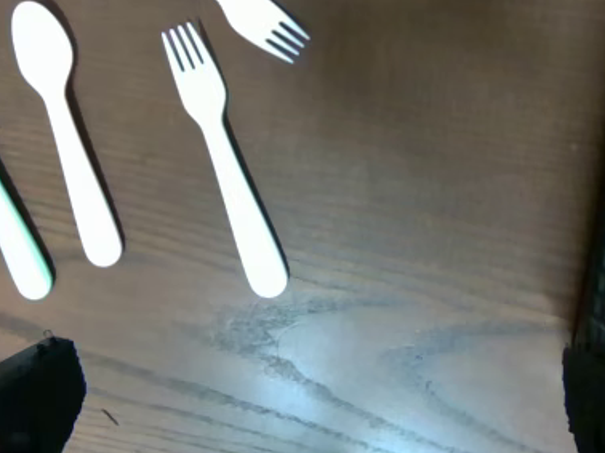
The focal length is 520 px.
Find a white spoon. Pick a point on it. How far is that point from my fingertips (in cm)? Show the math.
Where the fingertips would meet: at (310, 367), depth ~ 9.5 cm
White spoon: at (44, 48), depth ~ 30.9 cm
Ahead = object depth - fingertip depth = 30.9 - 9.5 = 21.4 cm
Right of the fingertips ~ -16.2 cm
Down from the fingertips ~ -11.4 cm
Straight-line distance = sqrt(ahead**2 + right**2 + down**2) = sqrt(21.4**2 + (-16.2)**2 + (-11.4)**2) = 29.2 cm
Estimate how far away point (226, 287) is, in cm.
30.4
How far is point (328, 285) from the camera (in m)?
0.30
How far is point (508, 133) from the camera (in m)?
0.29
